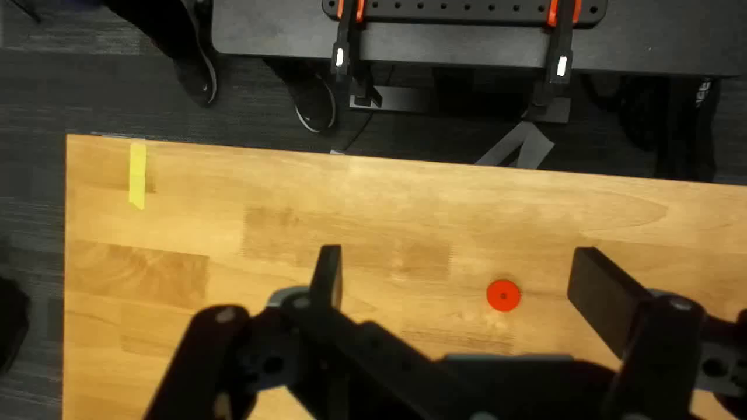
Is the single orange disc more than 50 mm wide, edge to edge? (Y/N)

N

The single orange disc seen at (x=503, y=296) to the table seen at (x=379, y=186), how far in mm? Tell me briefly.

196 mm or so.

